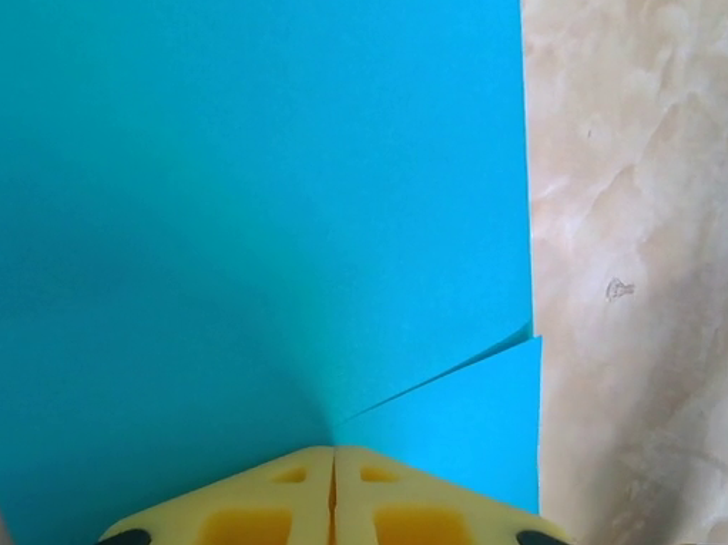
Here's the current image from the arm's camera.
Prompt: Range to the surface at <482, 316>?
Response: 11.0 cm.

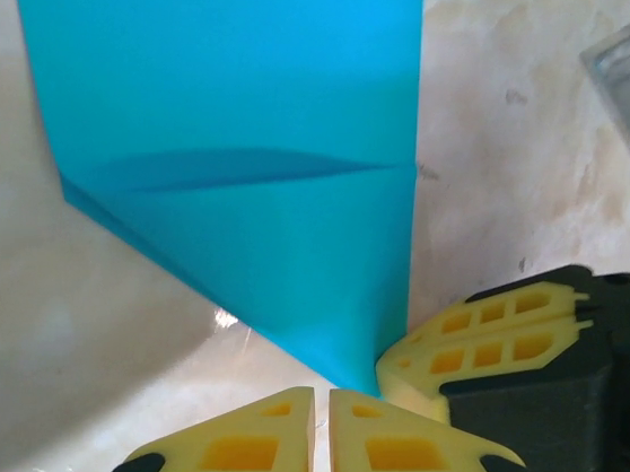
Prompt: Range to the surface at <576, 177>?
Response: 20.1 cm.

